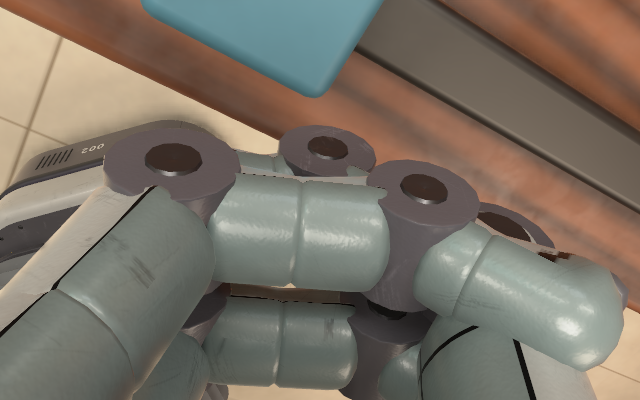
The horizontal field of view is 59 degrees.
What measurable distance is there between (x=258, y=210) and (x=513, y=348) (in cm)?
3.6

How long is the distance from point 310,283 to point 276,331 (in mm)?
14

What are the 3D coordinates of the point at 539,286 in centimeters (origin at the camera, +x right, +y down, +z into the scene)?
(2.7, 1.0, 6.8)

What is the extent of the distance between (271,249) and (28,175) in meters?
1.145

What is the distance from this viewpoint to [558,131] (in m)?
0.374

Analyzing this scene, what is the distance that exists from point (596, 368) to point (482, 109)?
5.614ft

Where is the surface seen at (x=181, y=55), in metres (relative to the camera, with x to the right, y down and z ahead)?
(-0.091, -0.095, 0.367)

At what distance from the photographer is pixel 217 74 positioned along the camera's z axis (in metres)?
0.377

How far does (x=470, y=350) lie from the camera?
0.229 feet

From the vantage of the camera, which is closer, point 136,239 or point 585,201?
point 136,239

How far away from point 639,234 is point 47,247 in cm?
53.0

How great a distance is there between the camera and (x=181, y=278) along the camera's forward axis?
6.3cm

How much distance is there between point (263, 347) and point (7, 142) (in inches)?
50.09

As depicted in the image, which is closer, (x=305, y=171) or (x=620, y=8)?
(x=305, y=171)

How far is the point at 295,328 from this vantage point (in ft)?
0.281

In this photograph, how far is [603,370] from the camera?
1779mm

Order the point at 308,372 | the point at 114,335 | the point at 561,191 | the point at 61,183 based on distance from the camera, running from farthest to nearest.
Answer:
the point at 61,183, the point at 561,191, the point at 308,372, the point at 114,335

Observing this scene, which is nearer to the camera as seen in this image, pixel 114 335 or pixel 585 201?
pixel 114 335

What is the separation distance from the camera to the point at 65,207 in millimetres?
978

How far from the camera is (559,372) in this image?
66 millimetres

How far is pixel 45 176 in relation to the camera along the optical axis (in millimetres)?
1043

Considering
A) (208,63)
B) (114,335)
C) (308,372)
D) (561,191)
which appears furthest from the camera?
(561,191)

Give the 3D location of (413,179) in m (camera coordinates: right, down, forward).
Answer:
(0.013, -0.003, 0.079)
